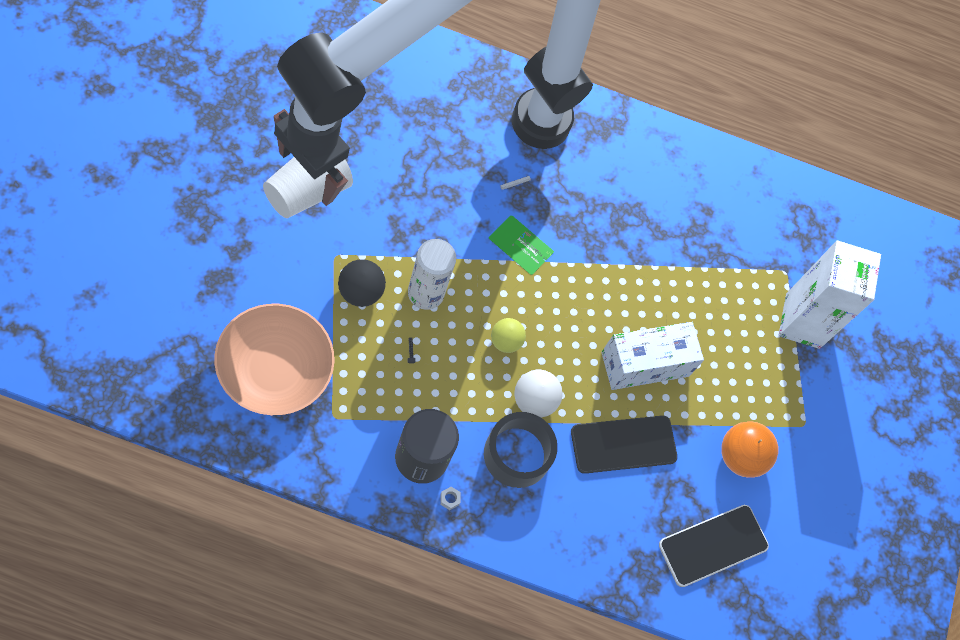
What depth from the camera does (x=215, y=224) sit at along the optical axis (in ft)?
6.279

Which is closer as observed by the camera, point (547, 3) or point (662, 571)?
point (662, 571)

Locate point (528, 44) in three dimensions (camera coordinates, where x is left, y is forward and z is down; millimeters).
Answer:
(-112, 3100, -639)

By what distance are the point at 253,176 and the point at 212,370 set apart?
304 mm

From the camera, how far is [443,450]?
1.728 meters

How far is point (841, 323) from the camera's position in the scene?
189.7 centimetres

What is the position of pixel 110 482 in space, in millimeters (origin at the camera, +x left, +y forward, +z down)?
(714, 2584, 314)

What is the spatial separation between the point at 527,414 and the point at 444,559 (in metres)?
0.880

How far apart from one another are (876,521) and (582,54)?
30.69 inches

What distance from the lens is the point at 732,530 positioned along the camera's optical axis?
1855mm

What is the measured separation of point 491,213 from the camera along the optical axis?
6.523ft

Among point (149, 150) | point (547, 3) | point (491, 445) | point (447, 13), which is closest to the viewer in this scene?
point (447, 13)

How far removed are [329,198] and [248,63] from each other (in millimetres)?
443

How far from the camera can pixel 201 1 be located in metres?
2.045

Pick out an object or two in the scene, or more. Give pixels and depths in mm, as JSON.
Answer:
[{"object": "phone", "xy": [623, 444], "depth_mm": 1877}, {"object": "ball", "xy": [508, 335], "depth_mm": 1869}]

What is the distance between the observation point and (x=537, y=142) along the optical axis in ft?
6.631

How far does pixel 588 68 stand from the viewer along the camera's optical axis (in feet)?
10.174
